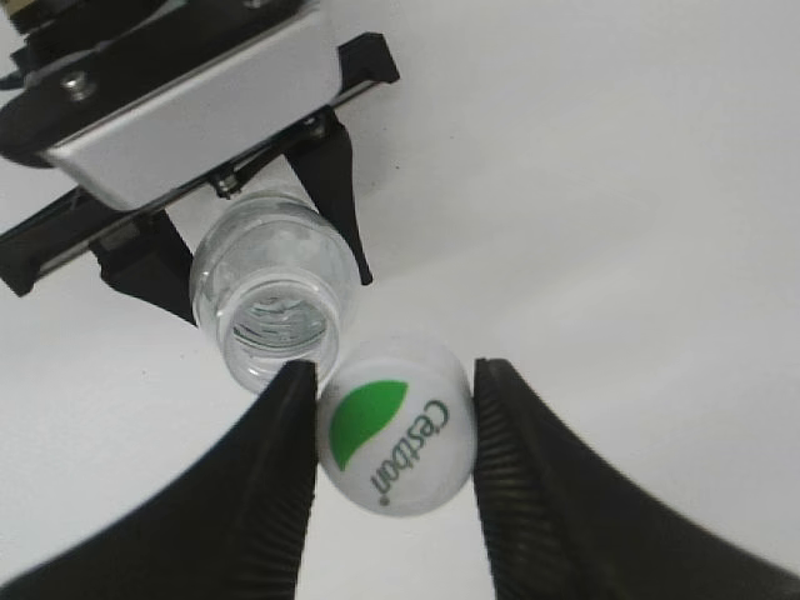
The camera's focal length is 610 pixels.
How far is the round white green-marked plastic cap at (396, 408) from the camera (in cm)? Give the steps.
True size: about 3.4 cm
Edge pixels: (396, 338), (396, 516)
Size in the image = 516 - 338 = 178 px
Distance = focal length * true size / size in the image = 610 * 3.4 / 178 = 11.7 cm
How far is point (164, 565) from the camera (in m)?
0.06
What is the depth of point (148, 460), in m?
0.34
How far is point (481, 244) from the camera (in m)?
0.36
